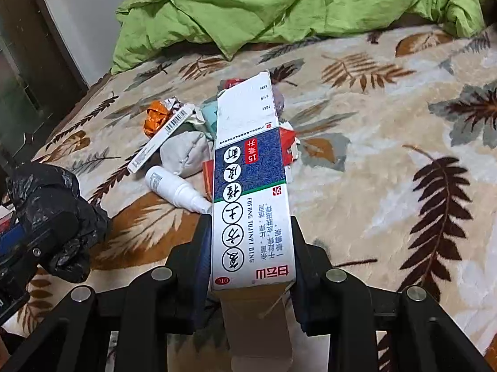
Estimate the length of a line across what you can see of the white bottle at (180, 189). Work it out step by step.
Physical span: about 3.0 cm
Opposite edges: (171, 204), (186, 180)
Span in the image = sqrt((186 - 171)^2 + (204 - 180)^2) = 28 px
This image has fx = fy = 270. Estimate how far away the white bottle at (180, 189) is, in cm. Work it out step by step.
Depth = focal length * physical span / span in the image = 270 * 3.0 / 28 = 28.9 cm
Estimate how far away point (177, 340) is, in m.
0.17
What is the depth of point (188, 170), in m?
0.31
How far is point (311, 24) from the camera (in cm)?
57.1
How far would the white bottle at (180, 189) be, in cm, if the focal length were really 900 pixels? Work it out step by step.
Depth = focal length * physical span / span in the image = 900 * 3.0 / 28 = 96.4 cm
